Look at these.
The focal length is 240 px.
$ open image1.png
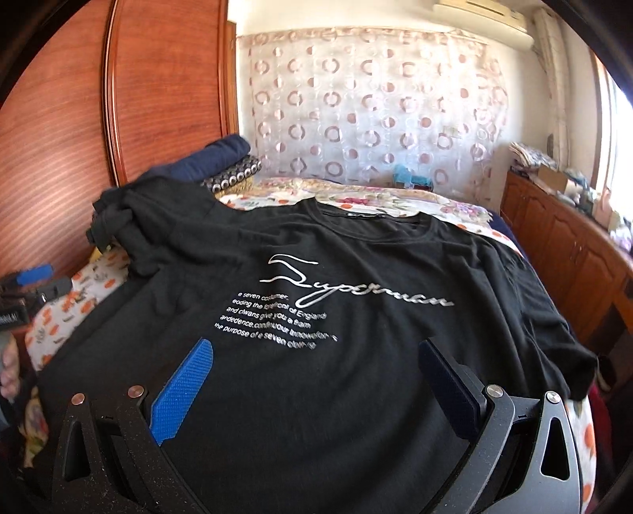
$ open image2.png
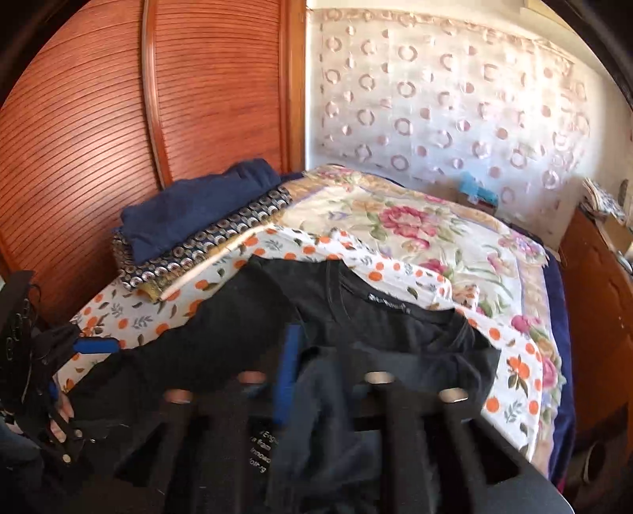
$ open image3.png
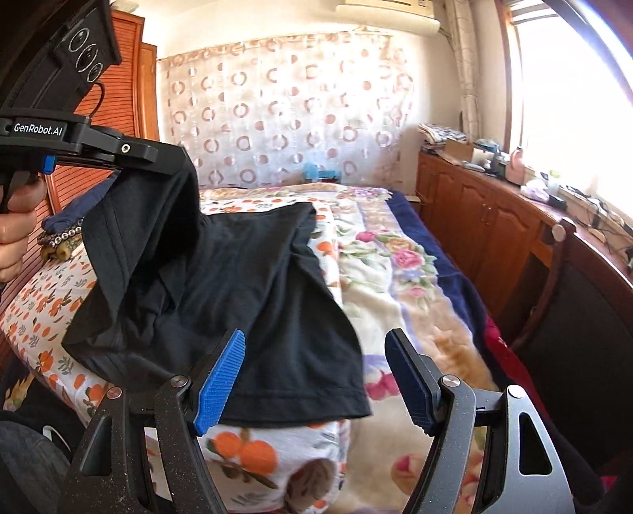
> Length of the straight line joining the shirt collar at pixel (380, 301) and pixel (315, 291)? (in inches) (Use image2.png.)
3.5 inches
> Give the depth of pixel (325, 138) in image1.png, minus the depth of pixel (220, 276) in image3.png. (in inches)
60.8 inches
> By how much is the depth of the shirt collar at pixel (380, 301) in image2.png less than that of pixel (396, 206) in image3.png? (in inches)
36.2 inches
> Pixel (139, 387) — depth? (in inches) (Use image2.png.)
8.2 inches
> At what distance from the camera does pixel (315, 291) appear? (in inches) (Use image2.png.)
13.0 inches
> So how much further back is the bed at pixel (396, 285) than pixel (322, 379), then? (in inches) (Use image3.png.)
20.8 inches
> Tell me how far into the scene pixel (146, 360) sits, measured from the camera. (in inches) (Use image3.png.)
7.1 inches
